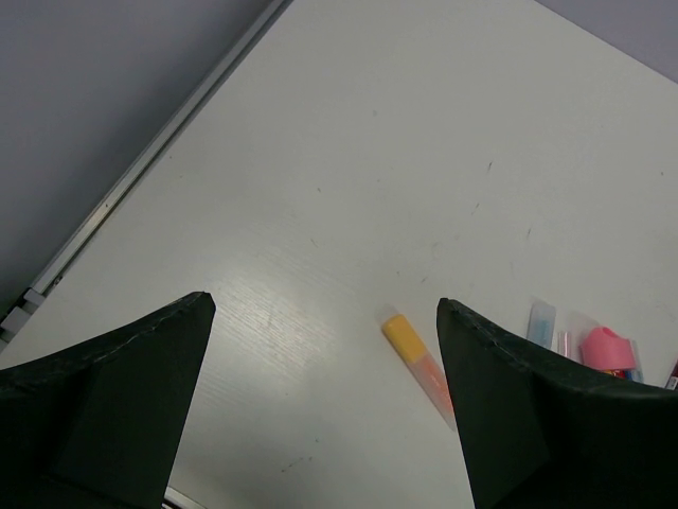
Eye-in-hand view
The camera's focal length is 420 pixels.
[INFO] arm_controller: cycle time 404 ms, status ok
**Question:** Tell me if the tabletop at column 371, row 159 is beyond 110 centimetres from the camera.
**Answer:** no

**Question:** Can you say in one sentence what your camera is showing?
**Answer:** It shows a pale tabletop seen between two dark gripper fingers, with an orange-capped stick and a few small colourful items on it.

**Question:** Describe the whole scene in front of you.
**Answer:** You are looking down at a mostly bare, off-white surface with small dark marks on it and grey areas beyond its edges. A translucent stick with a yellow-orange end lies near the right gripper finger, and a pink object sits farther right among some translucent pieces. Two dark gripper fingers reach in from the bottom corners.

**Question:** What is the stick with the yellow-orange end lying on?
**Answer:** It is lying on the pale tabletop.

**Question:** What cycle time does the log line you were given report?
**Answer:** 404 ms

**Question:** Based on this photo, what's the distance between the tabletop at column 371, row 159 and the surface at column 452, row 358, in centimetres? Reply in plain English.
**Answer:** The real-world distance between the tabletop at column 371, row 159 and the surface at column 452, row 358 is approximately 33.9 centimetres.

